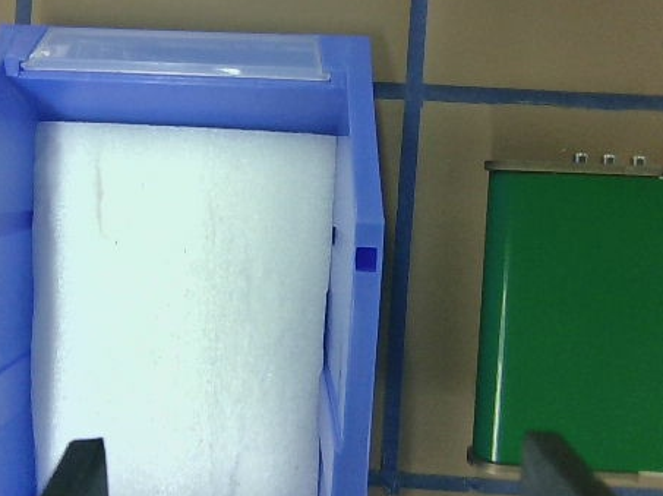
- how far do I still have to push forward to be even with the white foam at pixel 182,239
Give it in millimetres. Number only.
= 228
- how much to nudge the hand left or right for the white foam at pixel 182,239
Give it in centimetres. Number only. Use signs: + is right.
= -5.6
